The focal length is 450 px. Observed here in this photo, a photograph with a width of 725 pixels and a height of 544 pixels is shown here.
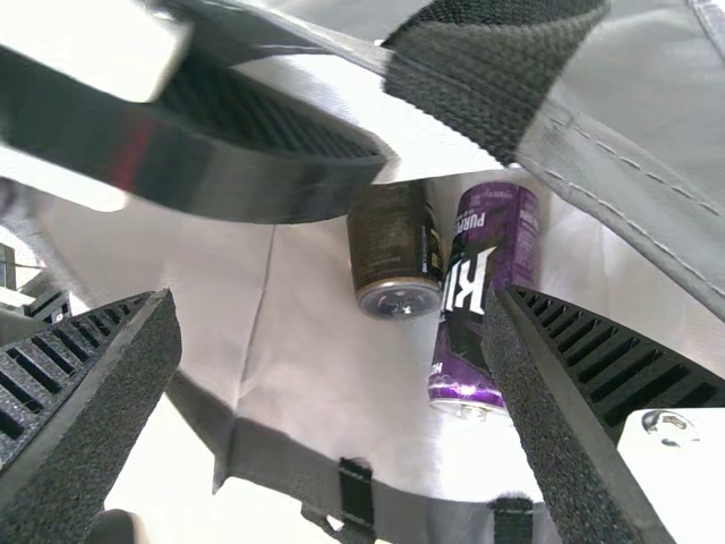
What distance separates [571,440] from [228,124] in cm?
9.4

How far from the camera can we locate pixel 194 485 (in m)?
0.346

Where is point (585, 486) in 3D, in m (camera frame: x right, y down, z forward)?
(0.032, 0.031, 0.064)

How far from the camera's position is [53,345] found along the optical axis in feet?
0.280

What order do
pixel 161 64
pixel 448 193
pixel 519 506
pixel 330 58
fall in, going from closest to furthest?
pixel 161 64
pixel 330 58
pixel 519 506
pixel 448 193

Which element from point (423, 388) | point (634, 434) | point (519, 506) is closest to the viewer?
point (634, 434)

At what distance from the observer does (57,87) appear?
86 millimetres

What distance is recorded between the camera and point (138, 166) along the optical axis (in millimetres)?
98

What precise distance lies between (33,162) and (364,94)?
81 mm

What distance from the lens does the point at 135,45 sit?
9.1 centimetres

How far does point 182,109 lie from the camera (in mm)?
98

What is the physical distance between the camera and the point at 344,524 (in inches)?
10.95

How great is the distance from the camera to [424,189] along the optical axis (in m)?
0.330

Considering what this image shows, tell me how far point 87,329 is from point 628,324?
301mm

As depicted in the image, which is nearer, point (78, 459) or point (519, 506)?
point (78, 459)

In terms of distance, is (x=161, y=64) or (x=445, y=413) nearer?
(x=161, y=64)

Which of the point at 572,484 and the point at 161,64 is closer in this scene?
the point at 572,484

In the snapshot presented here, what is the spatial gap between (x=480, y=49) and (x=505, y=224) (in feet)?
0.628

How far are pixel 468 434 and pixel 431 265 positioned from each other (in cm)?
11.3

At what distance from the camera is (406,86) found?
0.113 m

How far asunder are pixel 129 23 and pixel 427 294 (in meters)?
0.240

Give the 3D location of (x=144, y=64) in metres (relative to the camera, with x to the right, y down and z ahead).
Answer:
(-0.045, -0.043, 0.091)

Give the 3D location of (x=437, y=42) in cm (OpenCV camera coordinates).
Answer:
(1.8, -5.5, 10.7)
